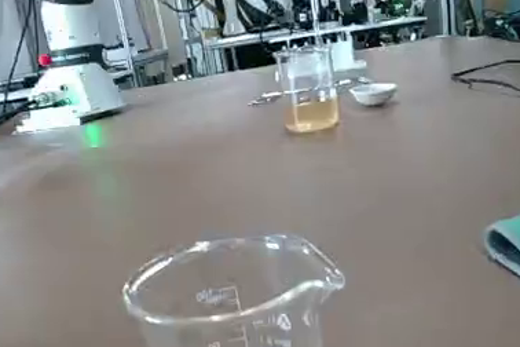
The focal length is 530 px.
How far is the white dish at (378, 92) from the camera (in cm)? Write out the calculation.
Physical size ≈ 5.7 cm
Edge pixels: (354, 97), (395, 92)
Apparent size = sqrt((395 - 354)^2 + (97 - 92)^2) = 41 px
Depth = focal length * physical size / apparent size = 530 * 5.7 / 41 = 73.7 cm
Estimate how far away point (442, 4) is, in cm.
168.5
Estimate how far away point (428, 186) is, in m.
0.417
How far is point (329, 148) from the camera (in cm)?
58.4
